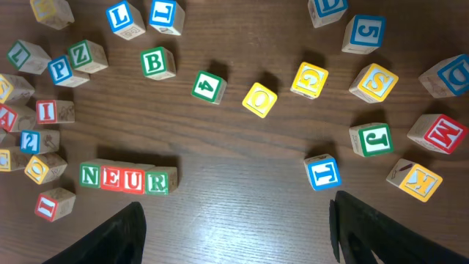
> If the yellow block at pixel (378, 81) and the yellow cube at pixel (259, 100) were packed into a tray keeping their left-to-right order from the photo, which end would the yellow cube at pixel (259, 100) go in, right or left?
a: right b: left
b
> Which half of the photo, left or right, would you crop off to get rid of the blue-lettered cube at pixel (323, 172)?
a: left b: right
b
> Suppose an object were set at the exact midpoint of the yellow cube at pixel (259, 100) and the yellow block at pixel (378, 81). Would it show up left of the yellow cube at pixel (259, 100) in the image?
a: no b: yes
a
